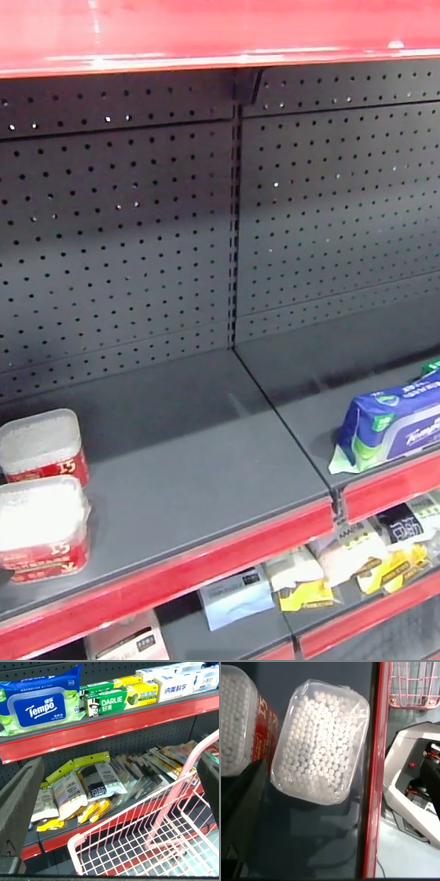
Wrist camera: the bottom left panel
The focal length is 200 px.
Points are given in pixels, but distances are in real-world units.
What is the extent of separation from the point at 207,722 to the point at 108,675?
65.4 centimetres

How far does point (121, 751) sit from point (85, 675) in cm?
38.8

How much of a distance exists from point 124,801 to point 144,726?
0.40m

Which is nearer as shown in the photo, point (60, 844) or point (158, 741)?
point (60, 844)

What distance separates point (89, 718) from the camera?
465 millimetres

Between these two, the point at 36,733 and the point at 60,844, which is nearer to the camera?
the point at 36,733

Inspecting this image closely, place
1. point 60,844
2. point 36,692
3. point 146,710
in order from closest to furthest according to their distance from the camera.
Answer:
1. point 36,692
2. point 146,710
3. point 60,844

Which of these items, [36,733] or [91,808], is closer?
[36,733]

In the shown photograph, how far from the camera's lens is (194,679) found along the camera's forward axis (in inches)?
22.49

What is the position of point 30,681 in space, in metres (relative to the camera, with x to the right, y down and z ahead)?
(-0.144, -0.165, 0.362)

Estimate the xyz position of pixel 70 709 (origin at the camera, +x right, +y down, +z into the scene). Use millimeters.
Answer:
(-83, -133, 428)

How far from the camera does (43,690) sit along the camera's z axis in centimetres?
37.4

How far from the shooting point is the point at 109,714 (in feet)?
1.59

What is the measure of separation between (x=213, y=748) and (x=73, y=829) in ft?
2.42

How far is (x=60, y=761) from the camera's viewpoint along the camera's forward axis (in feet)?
2.79

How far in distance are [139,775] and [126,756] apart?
4.61 inches

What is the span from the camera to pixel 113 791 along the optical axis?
771mm

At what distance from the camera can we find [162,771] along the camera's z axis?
1013mm

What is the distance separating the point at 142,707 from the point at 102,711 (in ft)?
0.37

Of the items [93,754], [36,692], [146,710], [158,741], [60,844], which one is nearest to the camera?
[36,692]

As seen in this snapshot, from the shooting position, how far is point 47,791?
812mm

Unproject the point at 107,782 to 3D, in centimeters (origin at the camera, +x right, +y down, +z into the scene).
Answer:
(-0.7, 4.4, 79.1)

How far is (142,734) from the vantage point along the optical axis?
3.106 feet
